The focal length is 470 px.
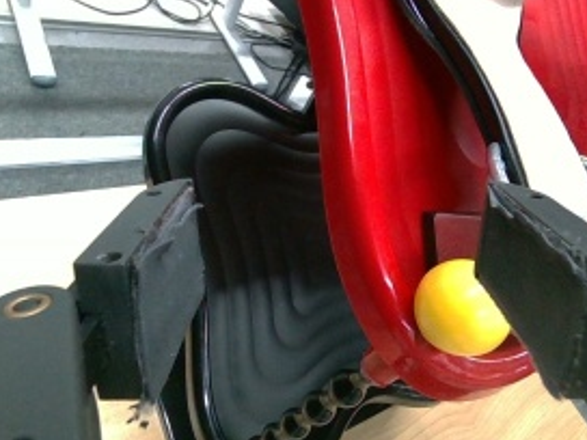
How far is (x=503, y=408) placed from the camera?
22.86 inches

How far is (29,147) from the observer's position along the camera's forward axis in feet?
4.12

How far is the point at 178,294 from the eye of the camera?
0.299ft

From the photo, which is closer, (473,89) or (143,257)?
(143,257)

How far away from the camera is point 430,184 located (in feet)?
0.64

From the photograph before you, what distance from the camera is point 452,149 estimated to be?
0.674 ft

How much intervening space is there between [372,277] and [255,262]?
21.2cm

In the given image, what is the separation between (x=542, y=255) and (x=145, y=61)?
177.1 cm

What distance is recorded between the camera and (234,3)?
73.92 inches

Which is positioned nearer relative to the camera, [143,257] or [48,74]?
[143,257]

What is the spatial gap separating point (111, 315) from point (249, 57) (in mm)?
1973

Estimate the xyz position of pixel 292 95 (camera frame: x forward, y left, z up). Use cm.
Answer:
(187.1, 0.3, 49.7)

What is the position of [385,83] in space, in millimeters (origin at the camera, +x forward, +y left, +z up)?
(189, -37, 56)

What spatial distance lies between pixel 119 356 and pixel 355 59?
14.1cm

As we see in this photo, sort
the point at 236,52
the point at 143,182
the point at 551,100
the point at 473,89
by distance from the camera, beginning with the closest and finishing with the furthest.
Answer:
the point at 473,89 → the point at 551,100 → the point at 143,182 → the point at 236,52

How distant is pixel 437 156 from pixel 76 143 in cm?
132.9

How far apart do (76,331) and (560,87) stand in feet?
0.99

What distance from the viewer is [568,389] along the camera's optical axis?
0.246ft

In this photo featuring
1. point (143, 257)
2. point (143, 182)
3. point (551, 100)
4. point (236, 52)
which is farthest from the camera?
point (236, 52)

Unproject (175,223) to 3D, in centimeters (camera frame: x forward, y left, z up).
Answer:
(9.1, 2.3, -0.1)

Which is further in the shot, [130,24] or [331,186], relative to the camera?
[130,24]

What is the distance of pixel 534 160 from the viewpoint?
0.516 feet

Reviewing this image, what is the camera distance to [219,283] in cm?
34.6
